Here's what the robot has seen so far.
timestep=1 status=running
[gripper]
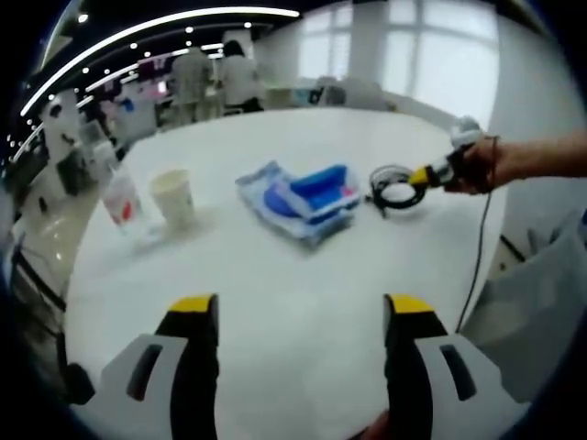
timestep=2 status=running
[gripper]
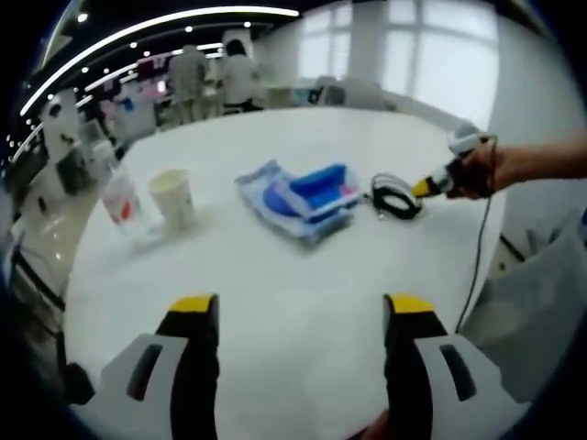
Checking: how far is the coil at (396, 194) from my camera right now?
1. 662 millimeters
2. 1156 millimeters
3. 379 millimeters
3
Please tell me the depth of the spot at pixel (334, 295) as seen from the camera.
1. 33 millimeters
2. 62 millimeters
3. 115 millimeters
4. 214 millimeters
4
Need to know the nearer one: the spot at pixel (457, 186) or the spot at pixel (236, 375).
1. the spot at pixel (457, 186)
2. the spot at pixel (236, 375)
2
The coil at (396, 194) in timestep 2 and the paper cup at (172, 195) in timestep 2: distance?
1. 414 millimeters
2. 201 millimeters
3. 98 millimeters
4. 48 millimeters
1
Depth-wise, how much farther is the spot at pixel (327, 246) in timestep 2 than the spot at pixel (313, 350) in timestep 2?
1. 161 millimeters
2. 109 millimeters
2
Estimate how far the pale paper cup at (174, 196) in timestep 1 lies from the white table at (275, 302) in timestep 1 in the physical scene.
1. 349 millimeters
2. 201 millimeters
2
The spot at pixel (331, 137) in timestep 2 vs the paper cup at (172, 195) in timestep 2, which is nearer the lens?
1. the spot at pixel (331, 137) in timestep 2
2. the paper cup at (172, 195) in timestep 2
2
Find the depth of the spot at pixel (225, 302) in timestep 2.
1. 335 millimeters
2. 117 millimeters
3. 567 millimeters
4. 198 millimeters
4
